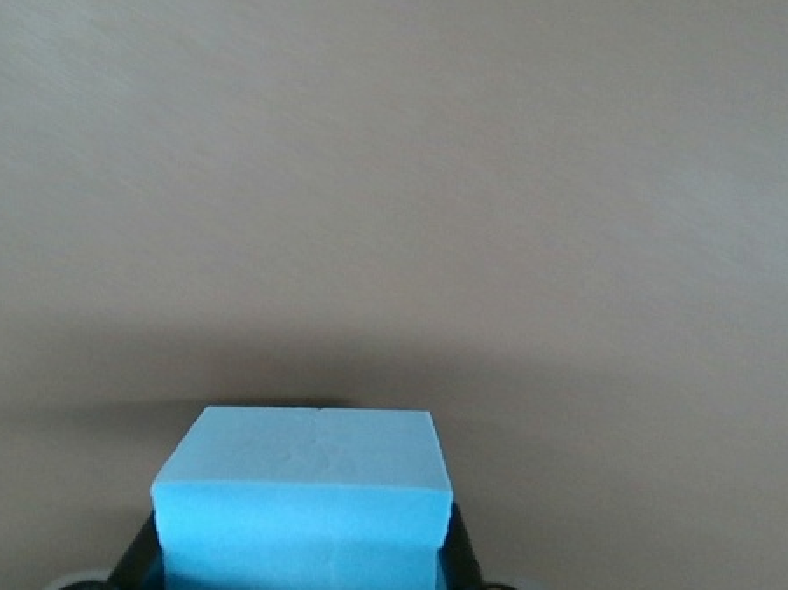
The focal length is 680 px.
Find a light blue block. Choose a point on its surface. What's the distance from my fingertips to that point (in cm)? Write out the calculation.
Where the fingertips would meet: pixel (307, 535), depth ≈ 16.4 cm
Light blue block: pixel (303, 517), depth ≈ 13.5 cm
Ahead = object depth - fingertip depth = 13.5 - 16.4 = -2.9 cm
Right of the fingertips ≈ 0.1 cm
Down from the fingertips ≈ -1.5 cm
Distance = √(ahead² + right² + down²) = √((-2.9)² + 0.1² + (-1.5)²) = 3.3 cm
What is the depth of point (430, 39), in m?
0.192
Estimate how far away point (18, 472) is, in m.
0.195
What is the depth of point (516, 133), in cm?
19.8
